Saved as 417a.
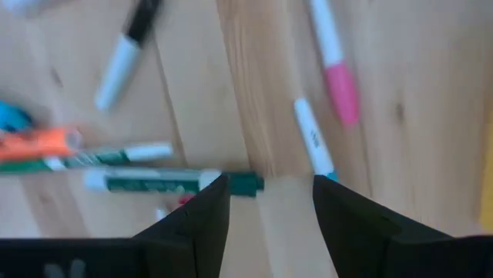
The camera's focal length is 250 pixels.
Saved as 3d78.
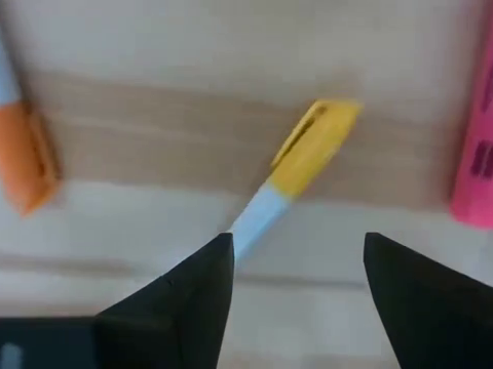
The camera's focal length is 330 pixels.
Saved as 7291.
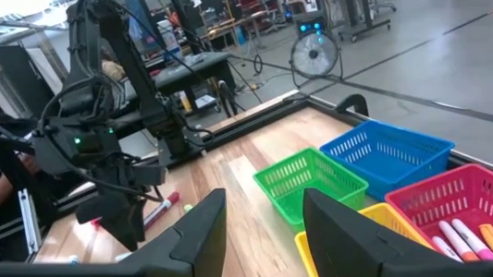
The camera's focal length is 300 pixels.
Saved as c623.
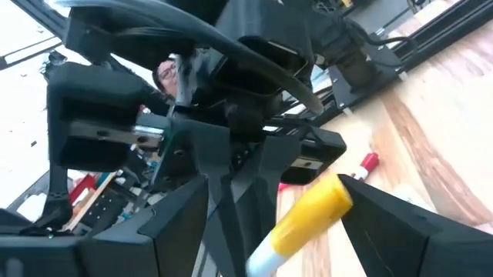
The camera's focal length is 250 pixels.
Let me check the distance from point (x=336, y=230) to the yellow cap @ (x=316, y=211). Around 28.3 centimeters.
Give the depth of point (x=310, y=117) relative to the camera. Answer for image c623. Around 52.8 centimeters.
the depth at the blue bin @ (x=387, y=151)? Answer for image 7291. Around 51.0 centimeters.
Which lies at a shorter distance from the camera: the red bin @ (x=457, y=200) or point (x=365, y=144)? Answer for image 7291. The red bin @ (x=457, y=200).
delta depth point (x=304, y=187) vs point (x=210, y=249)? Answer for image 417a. Around 9.8 centimeters.
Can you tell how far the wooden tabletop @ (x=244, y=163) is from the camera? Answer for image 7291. Around 65.9 centimeters.
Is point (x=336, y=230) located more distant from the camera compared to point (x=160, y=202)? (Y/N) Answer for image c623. Y.
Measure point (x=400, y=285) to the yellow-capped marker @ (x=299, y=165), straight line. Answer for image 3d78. Around 5.0 centimeters.
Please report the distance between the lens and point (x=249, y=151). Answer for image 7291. Around 70.6 centimeters.
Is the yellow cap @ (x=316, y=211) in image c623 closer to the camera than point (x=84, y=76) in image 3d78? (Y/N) Y.
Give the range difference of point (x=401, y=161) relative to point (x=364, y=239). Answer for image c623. Around 24.2 centimeters.
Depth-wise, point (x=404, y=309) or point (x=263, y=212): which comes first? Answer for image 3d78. Point (x=404, y=309).
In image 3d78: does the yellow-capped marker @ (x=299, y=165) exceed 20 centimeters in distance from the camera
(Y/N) N.
